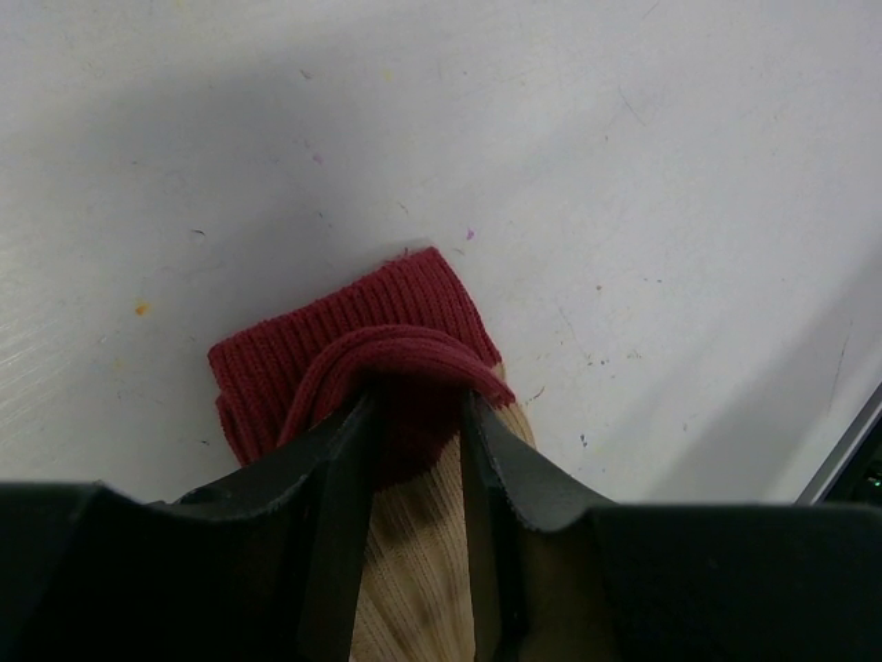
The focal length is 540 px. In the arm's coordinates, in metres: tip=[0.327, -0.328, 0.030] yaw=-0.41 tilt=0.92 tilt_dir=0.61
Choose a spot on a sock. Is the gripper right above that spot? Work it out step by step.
Sock: pixel (403, 334)
Going straight down, the gripper lands at: (417, 398)
Error right in the picture ≈ -0.004 m
Error up in the picture ≈ 0.018 m
Picture right, in the arm's axes = (cos(yaw), sin(yaw)) = (cos(-0.41), sin(-0.41)) = (0.917, -0.399)
Picture up, in the arm's axes = (-sin(yaw), cos(yaw)) = (0.399, 0.917)
Move = error right × picture right + error up × picture up = -0.004 × (0.917, -0.399) + 0.018 × (0.399, 0.917) = (0.004, 0.018) m
Target = tip + move = (0.327, -0.328) + (0.004, 0.018) = (0.331, -0.310) m
Length of the move = √(0.004² + 0.018²) = 0.018 m
Lined up (within 0.02 m)? 0.018 < 0.02, so yes
